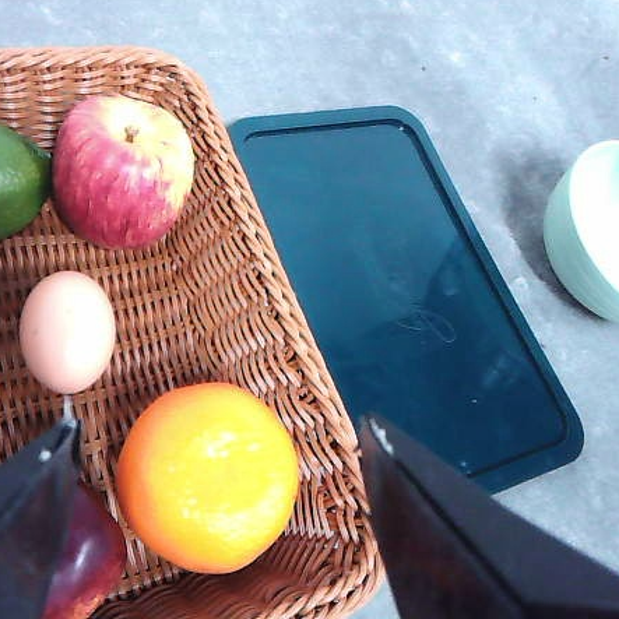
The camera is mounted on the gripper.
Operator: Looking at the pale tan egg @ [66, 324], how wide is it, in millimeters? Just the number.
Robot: 42
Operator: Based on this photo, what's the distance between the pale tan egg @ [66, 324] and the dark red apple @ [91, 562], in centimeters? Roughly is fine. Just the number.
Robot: 10
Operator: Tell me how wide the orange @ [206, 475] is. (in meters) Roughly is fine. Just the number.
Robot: 0.07
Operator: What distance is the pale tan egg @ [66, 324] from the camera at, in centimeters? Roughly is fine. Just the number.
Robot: 28
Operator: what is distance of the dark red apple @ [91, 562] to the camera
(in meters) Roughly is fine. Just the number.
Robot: 0.23
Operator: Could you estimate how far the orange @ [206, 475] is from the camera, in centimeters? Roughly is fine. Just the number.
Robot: 25
